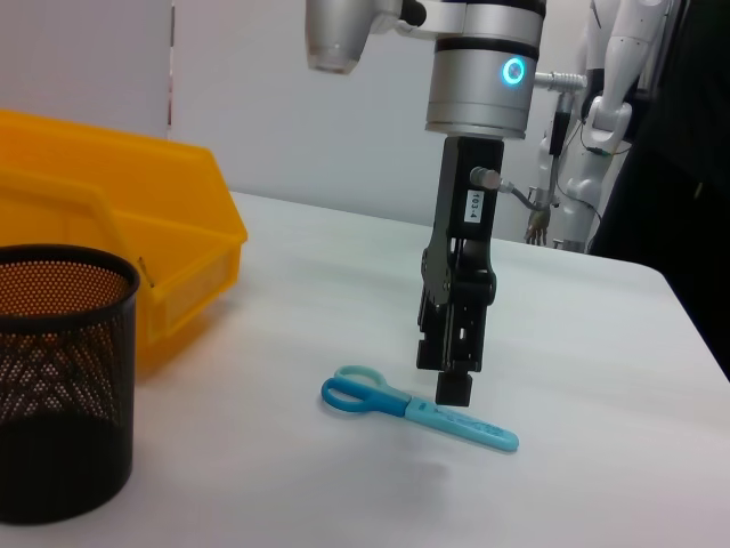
### Range to the spot at (x=414, y=153)? Give it in inches.
32.7 in

### How long would a straight line from the spot at (x=113, y=30) to the blue scissors located at (x=416, y=410) be? Give it in inches.
22.0 in

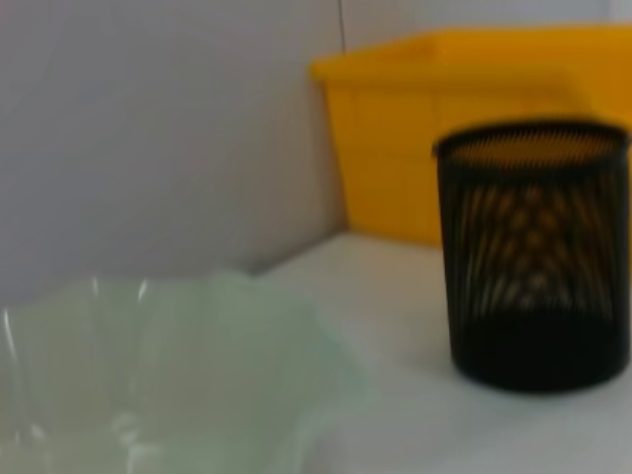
### Range to the spot at (x=262, y=402)? Give it in inches.
14.1 in

### How long would a straight line from the pen holder located at (x=534, y=251) to the plate located at (x=284, y=372) be? Give it in inches.
4.4 in

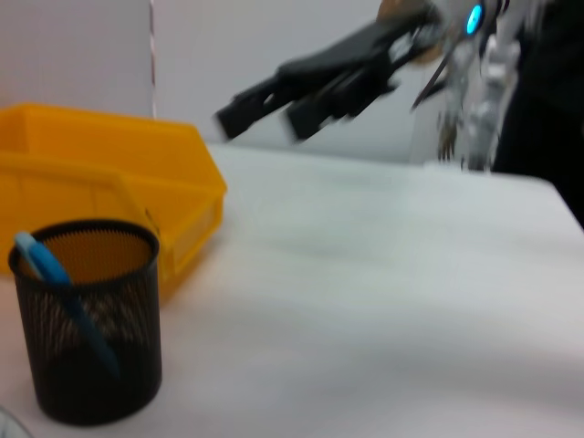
### Range to the pen holder located at (x=87, y=334)? Give it in inches.
12.3 in

### How long would a straight line from the spot at (x=144, y=342) to the pen holder located at (x=87, y=334) be? Give it in inches.
1.5 in

